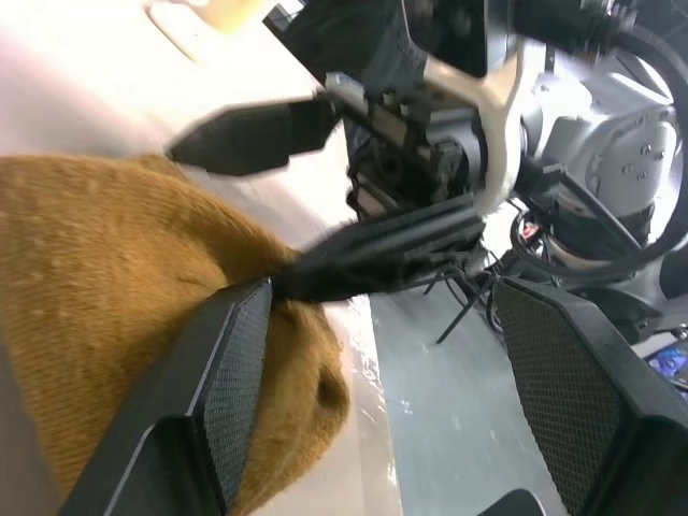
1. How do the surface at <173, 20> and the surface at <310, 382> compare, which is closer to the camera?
The surface at <310, 382>
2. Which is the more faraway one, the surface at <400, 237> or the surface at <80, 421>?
The surface at <400, 237>
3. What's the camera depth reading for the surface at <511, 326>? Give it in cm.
About 9.5 centimetres
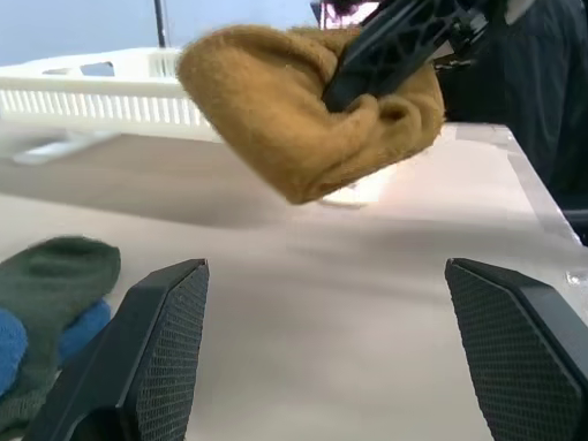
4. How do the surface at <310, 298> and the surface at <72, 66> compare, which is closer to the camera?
The surface at <310, 298>
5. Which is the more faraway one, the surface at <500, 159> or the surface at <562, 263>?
The surface at <500, 159>
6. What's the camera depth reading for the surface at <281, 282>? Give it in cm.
About 26.1 centimetres
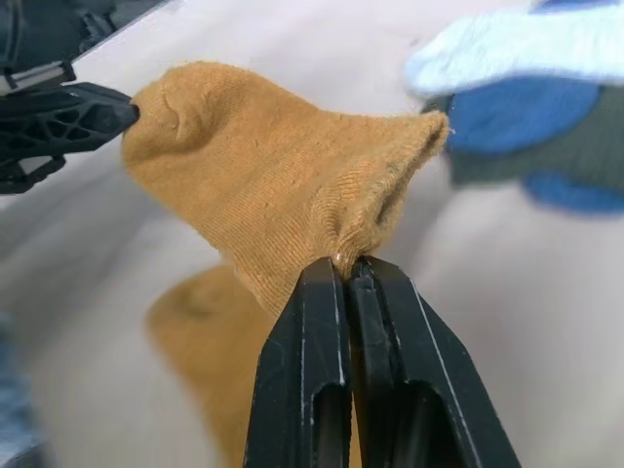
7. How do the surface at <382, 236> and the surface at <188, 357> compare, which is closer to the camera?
The surface at <382, 236>
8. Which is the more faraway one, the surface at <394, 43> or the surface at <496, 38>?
The surface at <394, 43>
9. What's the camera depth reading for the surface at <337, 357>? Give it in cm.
About 6.0 centimetres
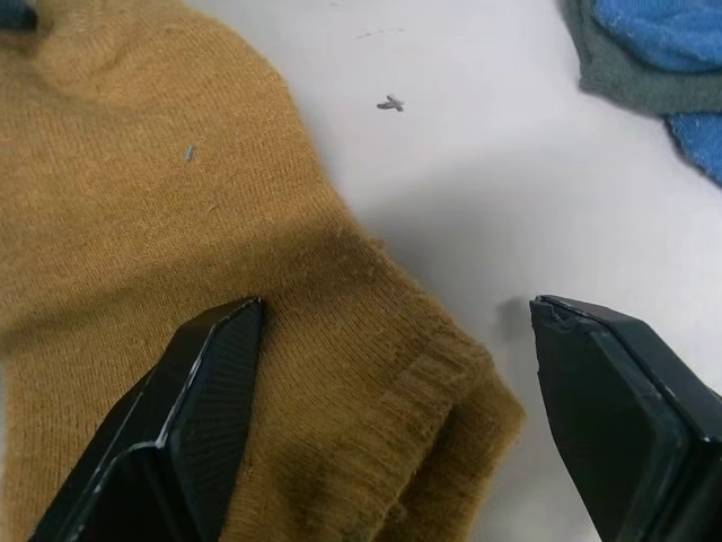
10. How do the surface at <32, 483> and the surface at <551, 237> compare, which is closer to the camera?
The surface at <32, 483>
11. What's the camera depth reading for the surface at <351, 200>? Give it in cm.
About 11.9 centimetres
